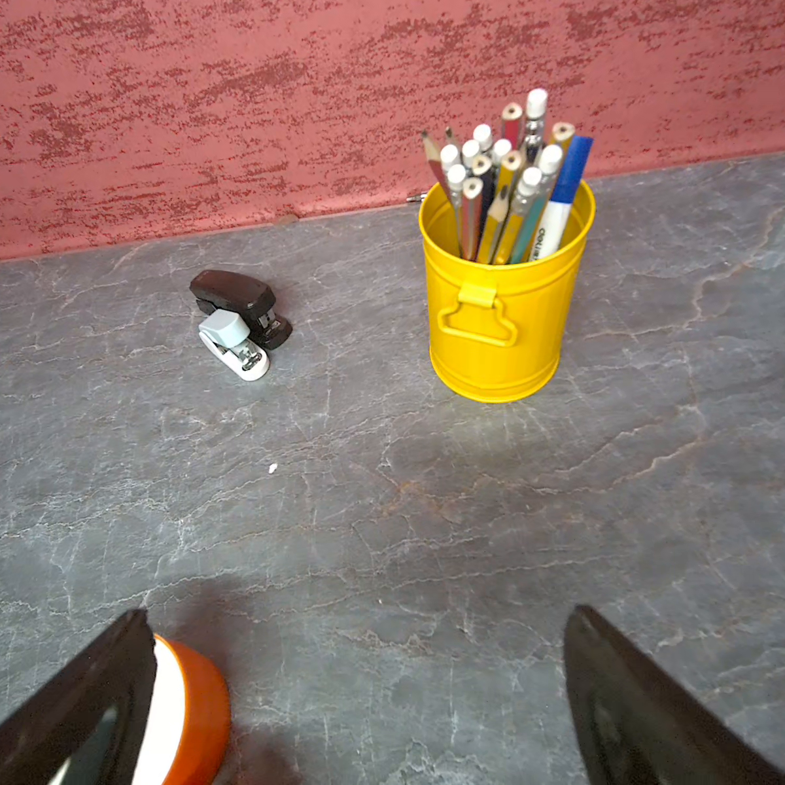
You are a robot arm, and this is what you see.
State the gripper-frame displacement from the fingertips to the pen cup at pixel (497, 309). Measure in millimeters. Right 74 millimetres, then up 17 millimetres, then forward 161 millimetres.
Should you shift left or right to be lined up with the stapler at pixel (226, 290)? Left.
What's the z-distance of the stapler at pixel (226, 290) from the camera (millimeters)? 366 millimetres.
